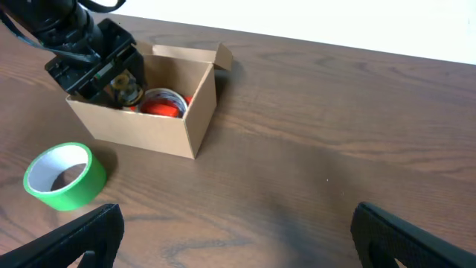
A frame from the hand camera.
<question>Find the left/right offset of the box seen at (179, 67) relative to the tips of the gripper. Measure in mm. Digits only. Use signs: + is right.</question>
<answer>-101</answer>
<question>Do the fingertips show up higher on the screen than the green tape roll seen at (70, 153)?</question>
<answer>no</answer>
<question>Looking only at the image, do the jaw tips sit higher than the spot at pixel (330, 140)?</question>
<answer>no</answer>
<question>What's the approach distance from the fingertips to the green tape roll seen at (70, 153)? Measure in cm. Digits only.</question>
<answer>25.4</answer>
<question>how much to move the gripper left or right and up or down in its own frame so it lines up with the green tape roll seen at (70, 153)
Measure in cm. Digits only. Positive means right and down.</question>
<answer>(-26.1, 11.4)</answer>
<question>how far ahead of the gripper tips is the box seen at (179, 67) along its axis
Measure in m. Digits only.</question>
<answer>0.360</answer>
